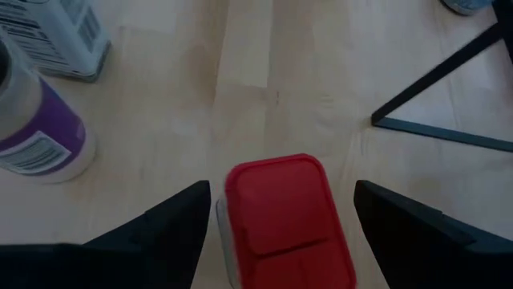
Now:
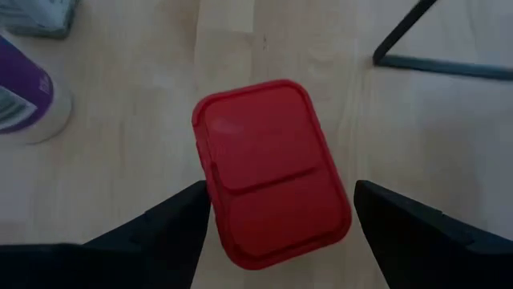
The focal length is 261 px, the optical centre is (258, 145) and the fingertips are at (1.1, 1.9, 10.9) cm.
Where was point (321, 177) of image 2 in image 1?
[332, 247]
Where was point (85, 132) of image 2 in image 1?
[107, 173]
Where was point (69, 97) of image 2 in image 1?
[94, 138]
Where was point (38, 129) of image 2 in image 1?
[66, 171]
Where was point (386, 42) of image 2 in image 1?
[386, 107]
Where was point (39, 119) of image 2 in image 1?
[70, 162]
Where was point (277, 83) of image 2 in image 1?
[298, 157]
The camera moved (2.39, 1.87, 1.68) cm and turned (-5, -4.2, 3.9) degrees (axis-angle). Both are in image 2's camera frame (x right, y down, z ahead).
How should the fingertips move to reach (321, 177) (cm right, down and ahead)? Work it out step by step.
Same point in image 1: (332, 247)
Lens distortion: small
Corrected for the turn = (332, 247) rotated by (5, 4.2, -3.9) degrees = (357, 218)
Parallax in y = 218 - 177 = 41 px
Pixels from centre = 218 - 145 = 73 px
Depth = (focal length · move down - pixels from centre · move ahead) / parallax = (261 · 1.87 - 73 · 1.68) / 41 = (488.07 - 122.64) / 41 = 365.43 / 41 = 8.9 cm
Right of the camera = (x - centre x) · depth / focal length = (321 - 258) · 8.9 / 261 = 2.1 cm
Down from the camera = (y - centre y) · depth / focal length = (177 - 145) · 8.9 / 261 = 1.1 cm
Offset = (right, down, depth) - fingertips = (2.1, 1.1, 8.9) - (1.1, 1.9, 10.9) = (1.0, -0.8, -2.0) cm
Would closing now pinch that exact spot? maybe
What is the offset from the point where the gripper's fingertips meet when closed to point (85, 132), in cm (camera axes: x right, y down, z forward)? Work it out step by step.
Same point in image 1: (107, 173)
Lens distortion: small
Corrected for the turn = (107, 173) rotated by (5, 4.2, -3.9) degrees = (134, 159)
Parallax in x = 134 - 85 = 49 px
Pixels from centre = 134 - 258 = -124 px
Depth = (focal length · move right - pixels from centre · move ahead) / parallax = (261 · 2.39 - (-124) · 1.68) / 49 = (623.79 - (-208.32)) / 49 = 832.11 / 49 = 17.0 cm
Right of the camera = (x - centre x) · depth / focal length = (85 - 258) · 17.0 / 261 = -11.3 cm
Down from the camera = (y - centre y) · depth / focal length = (132 - 145) · 17.0 / 261 = -0.8 cm
Offset = (right, down, depth) - fingertips = (-11.3, -0.8, 17.0) - (1.1, 1.9, 10.9) = (-12.4, -2.7, 6.1) cm
Would closing now pinch that exact spot? no
